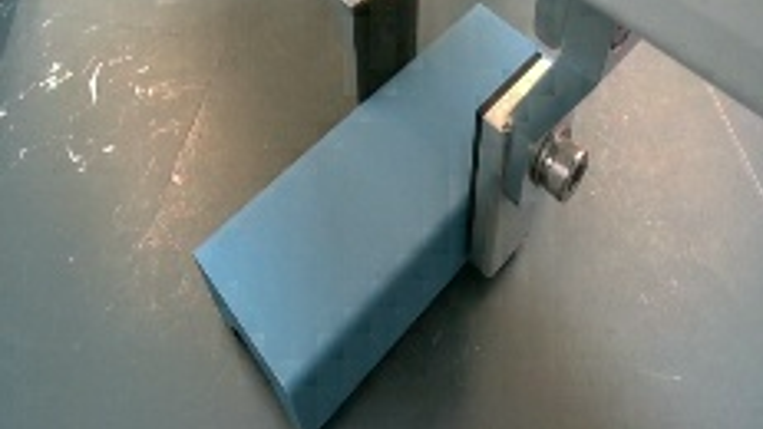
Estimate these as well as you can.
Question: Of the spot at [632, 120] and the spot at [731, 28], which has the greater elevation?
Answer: the spot at [731, 28]

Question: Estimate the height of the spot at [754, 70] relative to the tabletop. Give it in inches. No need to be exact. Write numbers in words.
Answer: three inches

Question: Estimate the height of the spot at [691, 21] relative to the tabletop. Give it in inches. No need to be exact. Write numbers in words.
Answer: three inches

